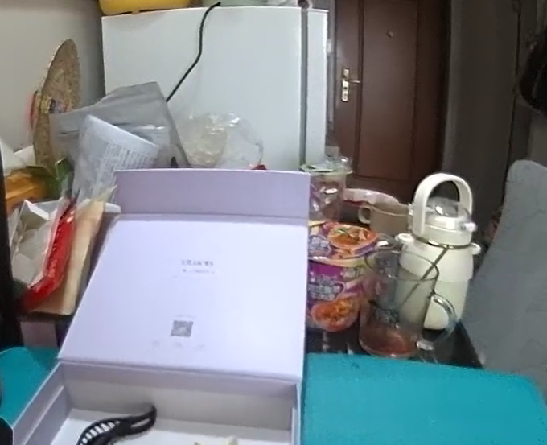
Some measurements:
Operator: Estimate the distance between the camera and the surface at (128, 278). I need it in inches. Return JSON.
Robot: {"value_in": 19.3}
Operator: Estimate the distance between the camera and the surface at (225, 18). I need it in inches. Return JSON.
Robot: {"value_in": 40.9}
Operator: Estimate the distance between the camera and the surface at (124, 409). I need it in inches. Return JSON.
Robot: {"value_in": 16.4}
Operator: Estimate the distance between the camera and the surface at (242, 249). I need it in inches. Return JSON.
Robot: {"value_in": 20.7}
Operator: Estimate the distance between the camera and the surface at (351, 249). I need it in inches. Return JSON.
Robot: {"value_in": 23.2}
